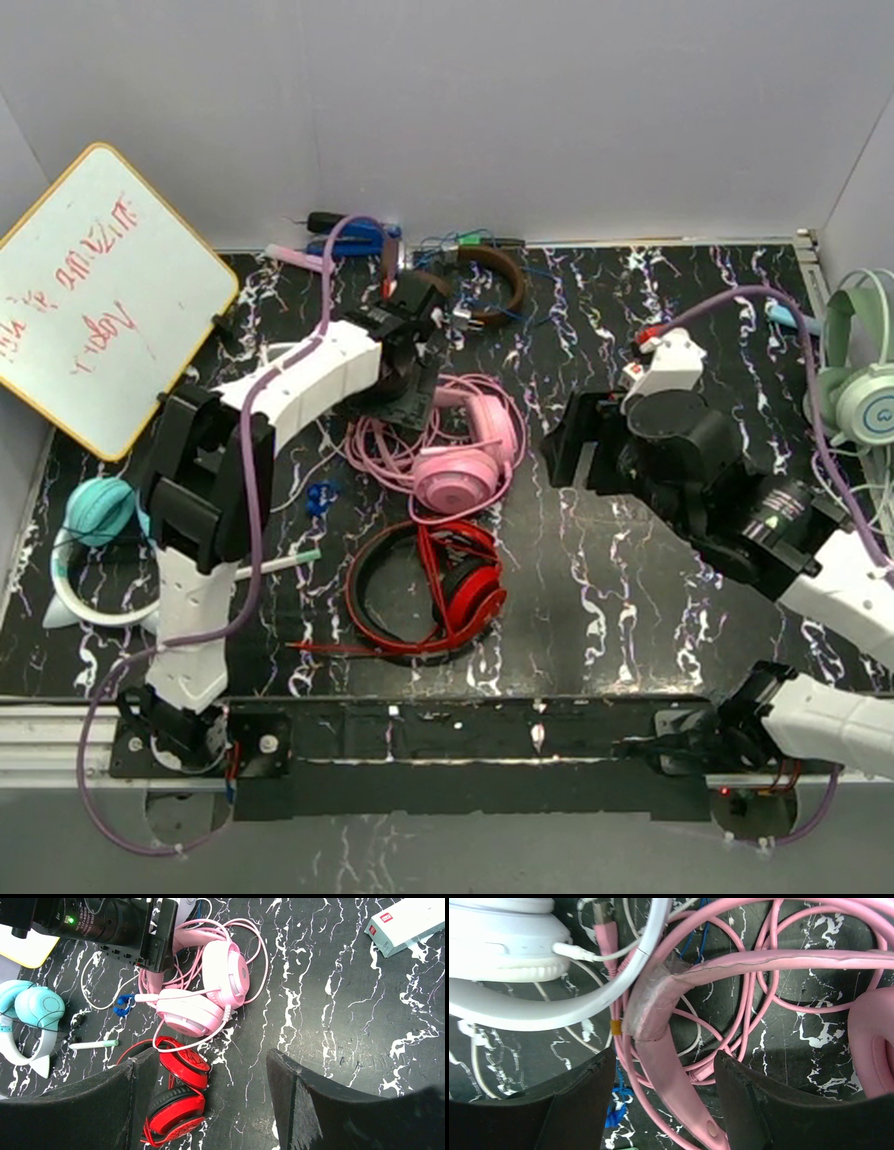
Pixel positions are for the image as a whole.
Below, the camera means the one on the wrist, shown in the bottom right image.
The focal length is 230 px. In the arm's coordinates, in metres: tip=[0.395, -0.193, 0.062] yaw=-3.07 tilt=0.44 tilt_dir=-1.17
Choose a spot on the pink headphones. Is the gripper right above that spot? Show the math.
Pink headphones: at (658, 1034)
Going straight down, the gripper lands at: (664, 1053)
Gap right in the picture ≈ -0.003 m
Gap up in the picture ≈ 0.013 m
Picture right, in the arm's axes = (cos(yaw), sin(yaw)) = (cos(-3.07), sin(-3.07)) = (-0.997, -0.072)
Picture up, in the arm's axes = (-sin(yaw), cos(yaw)) = (0.072, -0.997)
Move = gap right × picture right + gap up × picture up = -0.003 × (-0.997, -0.072) + 0.013 × (0.072, -0.997) = (0.004, -0.013) m
Target = tip + move = (0.395, -0.193) + (0.004, -0.013) = (0.399, -0.206) m
Distance to move = √(0.004² + (-0.013)²) = 0.014 m
Lined up (within 0.02 m)? 0.014 < 0.02, so yes
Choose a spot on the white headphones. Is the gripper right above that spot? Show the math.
White headphones: at (501, 947)
Going straight down, the gripper lands at: (664, 1053)
Gap right in the picture ≈ -0.073 m
Gap up in the picture ≈ 0.068 m
Picture right, in the arm's axes = (cos(yaw), sin(yaw)) = (cos(-3.07), sin(-3.07)) = (-0.997, -0.072)
Picture up, in the arm's axes = (-sin(yaw), cos(yaw)) = (0.072, -0.997)
Move = gap right × picture right + gap up × picture up = -0.073 × (-0.997, -0.072) + 0.068 × (0.072, -0.997) = (0.078, -0.063) m
Target = tip + move = (0.395, -0.193) + (0.078, -0.063) = (0.473, -0.256) m
Distance to move = √(0.078² + (-0.063)²) = 0.100 m
Lined up (within 0.02 m)? 0.100 ≥ 0.02, so no
